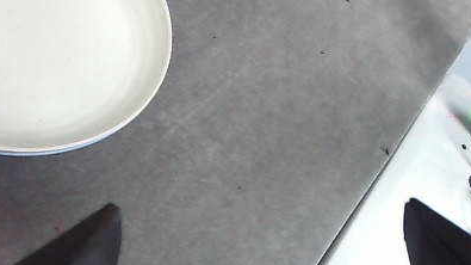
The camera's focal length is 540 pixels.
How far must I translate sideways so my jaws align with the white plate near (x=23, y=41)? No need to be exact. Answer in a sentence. The horizontal offset in the image from the tool tip to the white plate near (x=23, y=41) is 16 cm to the left.
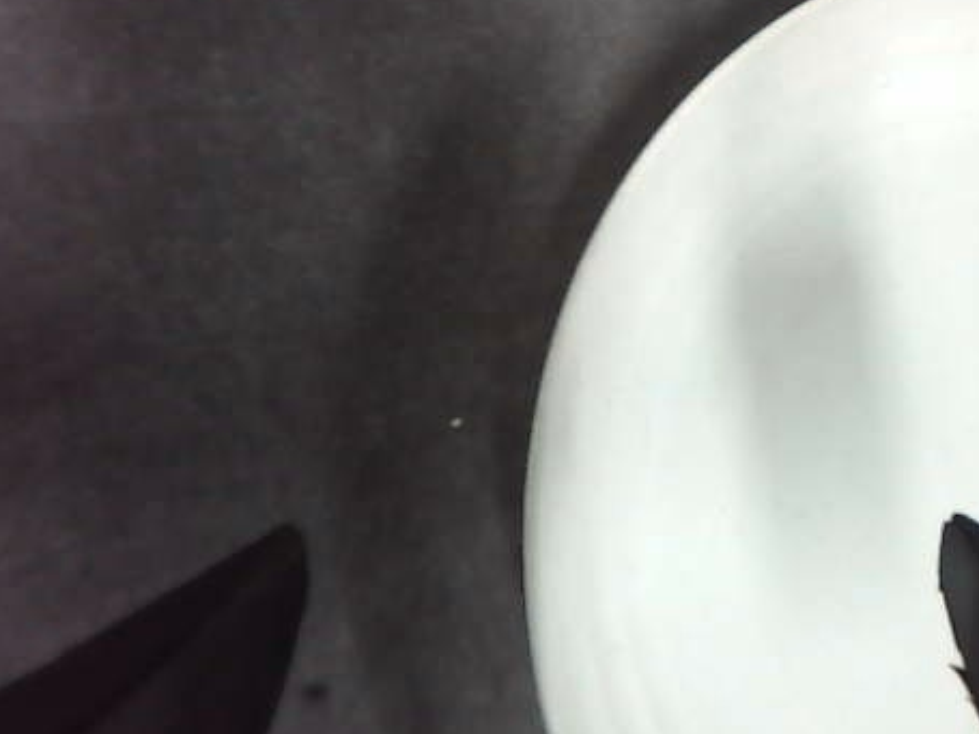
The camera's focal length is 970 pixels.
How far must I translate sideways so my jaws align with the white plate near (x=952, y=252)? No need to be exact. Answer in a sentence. The horizontal offset in the image from the tool tip to the white plate near (x=952, y=252) is 6 cm to the right.
